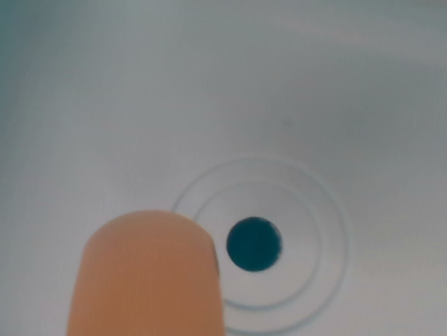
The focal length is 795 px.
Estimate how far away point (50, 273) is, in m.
0.261
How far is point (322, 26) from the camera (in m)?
0.249
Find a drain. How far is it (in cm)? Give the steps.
Location: (254, 243)
Edges: (226, 244), (281, 244)
Size in pixels = 281 − 226 = 55 px
Real size ≈ 1.8 cm
Distance from the camera = focal length × real size / size in pixels = 795 × 1.8 / 55 = 26.0 cm
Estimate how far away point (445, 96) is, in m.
0.250
